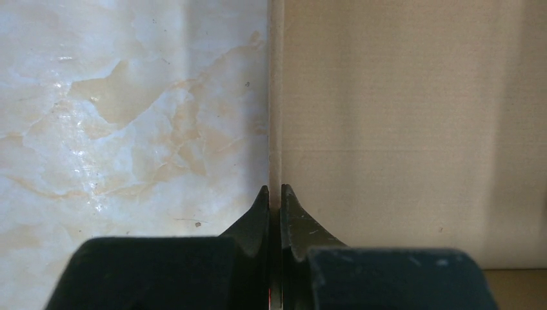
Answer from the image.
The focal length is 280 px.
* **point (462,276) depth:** 1.2 inches.
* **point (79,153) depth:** 5.8 inches.
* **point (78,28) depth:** 5.2 inches.
